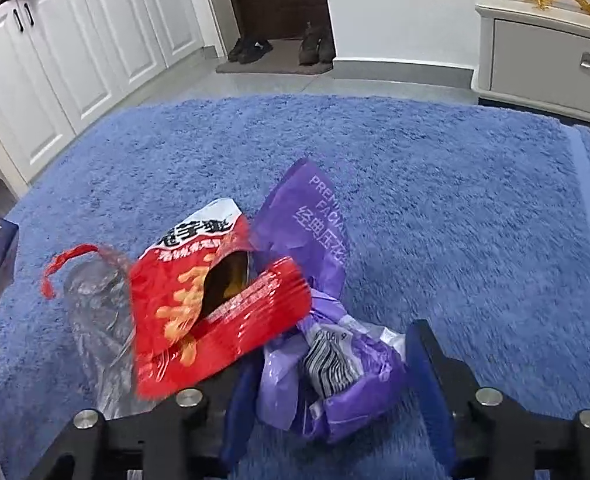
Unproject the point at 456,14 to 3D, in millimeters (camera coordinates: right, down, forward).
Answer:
(543, -796, 984)

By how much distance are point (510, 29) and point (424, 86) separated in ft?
1.783

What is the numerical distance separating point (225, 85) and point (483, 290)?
181.4cm

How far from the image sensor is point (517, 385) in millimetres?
108

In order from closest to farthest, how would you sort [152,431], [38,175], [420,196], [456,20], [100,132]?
[152,431], [420,196], [100,132], [456,20], [38,175]

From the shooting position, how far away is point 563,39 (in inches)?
25.17

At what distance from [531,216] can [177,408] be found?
7.05 inches

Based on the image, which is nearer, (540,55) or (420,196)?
(420,196)

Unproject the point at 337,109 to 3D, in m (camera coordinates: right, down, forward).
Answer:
(0.032, -0.103, 0.270)

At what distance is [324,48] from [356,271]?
1.655 metres

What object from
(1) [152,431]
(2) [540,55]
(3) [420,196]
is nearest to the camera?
(1) [152,431]

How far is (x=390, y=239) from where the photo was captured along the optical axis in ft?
0.564

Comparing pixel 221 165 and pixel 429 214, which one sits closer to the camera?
pixel 429 214

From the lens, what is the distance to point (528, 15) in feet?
2.143

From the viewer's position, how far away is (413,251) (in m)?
0.164

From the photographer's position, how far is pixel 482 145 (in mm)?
202

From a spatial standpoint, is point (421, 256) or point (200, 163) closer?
point (421, 256)

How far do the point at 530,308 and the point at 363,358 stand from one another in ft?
0.276

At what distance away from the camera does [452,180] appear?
188mm

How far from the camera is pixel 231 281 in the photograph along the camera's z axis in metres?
0.114

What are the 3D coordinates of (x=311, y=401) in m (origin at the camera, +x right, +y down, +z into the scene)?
(0.004, 0.048, 0.098)

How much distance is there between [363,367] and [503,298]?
0.259 feet

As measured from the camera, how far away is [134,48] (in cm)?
165.8
